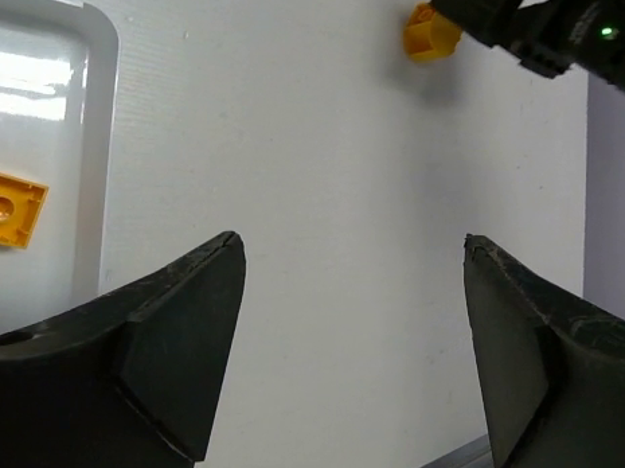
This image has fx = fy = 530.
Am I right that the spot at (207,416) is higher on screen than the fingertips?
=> No
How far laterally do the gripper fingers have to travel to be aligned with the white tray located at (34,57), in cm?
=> Left by 17.1cm
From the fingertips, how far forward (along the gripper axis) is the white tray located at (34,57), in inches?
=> 5.6in
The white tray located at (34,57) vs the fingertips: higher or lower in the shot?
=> Higher
